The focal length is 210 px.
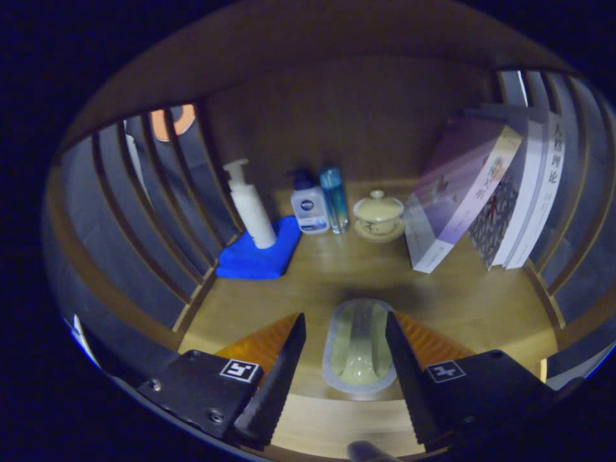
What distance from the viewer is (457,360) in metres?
0.053

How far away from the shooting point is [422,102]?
0.705ft

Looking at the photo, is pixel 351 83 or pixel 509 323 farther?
pixel 351 83

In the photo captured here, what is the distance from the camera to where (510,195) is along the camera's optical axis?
0.142 m

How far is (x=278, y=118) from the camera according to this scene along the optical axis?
0.941ft

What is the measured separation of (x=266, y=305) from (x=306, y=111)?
1.097 feet

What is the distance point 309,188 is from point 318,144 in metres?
0.086

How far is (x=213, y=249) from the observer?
1.175 feet

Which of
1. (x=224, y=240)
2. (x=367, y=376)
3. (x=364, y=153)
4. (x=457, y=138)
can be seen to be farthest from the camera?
(x=224, y=240)

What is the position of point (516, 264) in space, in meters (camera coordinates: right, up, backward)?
(0.292, -0.056, -0.175)

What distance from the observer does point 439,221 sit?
0.685 ft

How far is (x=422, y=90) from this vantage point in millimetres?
200

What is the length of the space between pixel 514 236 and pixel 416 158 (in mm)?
206

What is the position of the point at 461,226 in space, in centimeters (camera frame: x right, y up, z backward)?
(16.7, 0.7, -18.2)

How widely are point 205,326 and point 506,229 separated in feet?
1.440

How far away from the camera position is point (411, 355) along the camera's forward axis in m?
0.074

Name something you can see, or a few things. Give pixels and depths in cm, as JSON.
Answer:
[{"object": "counter", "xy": [482, 301], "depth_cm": 17.0}, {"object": "sealed packet", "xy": [359, 346], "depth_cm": 13.9}]

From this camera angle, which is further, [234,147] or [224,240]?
[224,240]
